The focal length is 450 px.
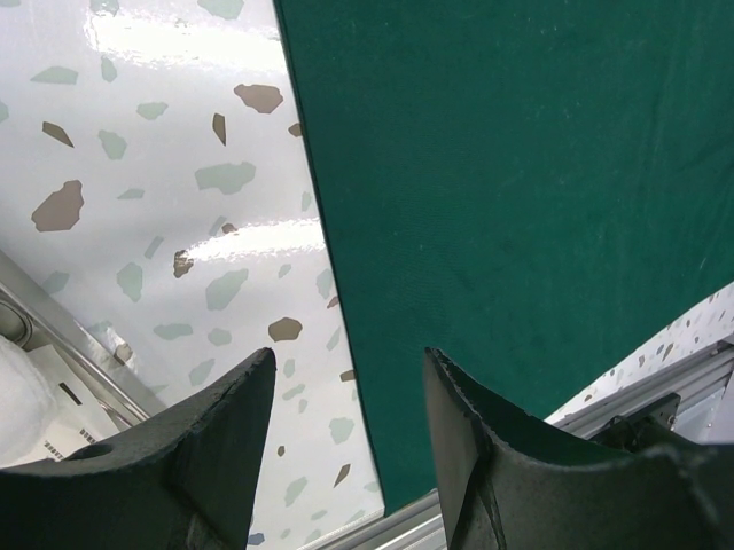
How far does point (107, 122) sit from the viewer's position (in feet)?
0.537

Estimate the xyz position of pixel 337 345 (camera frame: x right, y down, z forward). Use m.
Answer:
(-0.021, 0.038, 0.258)

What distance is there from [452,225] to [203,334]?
0.155 meters

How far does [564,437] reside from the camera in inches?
3.03

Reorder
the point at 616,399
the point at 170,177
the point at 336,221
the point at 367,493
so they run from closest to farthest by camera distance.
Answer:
the point at 170,177 → the point at 336,221 → the point at 367,493 → the point at 616,399

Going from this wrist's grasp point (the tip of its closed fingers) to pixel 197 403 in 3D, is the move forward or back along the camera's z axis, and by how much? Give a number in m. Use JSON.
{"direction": "back", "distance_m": 0.052}

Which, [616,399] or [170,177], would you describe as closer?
[170,177]

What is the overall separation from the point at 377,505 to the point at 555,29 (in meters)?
0.342

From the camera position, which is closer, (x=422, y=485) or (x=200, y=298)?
(x=200, y=298)

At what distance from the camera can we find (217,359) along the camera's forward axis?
0.720 ft

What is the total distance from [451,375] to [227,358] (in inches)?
5.62

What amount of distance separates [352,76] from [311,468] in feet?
0.745

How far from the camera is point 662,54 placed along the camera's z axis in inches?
13.09

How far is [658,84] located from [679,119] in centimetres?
5.4

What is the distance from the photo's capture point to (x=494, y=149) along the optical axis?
0.894 feet

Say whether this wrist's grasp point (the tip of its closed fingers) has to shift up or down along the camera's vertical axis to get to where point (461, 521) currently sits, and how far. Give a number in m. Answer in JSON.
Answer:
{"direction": "down", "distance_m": 0.026}

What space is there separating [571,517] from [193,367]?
0.198 metres

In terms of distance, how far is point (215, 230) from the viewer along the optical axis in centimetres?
19.8

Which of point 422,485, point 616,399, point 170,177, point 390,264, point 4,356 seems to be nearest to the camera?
point 4,356

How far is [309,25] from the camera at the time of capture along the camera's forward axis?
190 mm

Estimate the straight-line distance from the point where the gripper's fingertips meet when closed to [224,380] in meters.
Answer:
0.047

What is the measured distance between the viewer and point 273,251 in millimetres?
217

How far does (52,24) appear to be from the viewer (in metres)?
0.147

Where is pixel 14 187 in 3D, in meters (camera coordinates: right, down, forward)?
(-0.127, -0.032, 0.155)

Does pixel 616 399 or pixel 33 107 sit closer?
pixel 33 107

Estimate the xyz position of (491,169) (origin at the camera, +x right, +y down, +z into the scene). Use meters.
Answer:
(0.072, -0.068, 0.276)

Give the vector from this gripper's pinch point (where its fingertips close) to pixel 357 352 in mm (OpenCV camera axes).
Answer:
(-2, 19, 118)
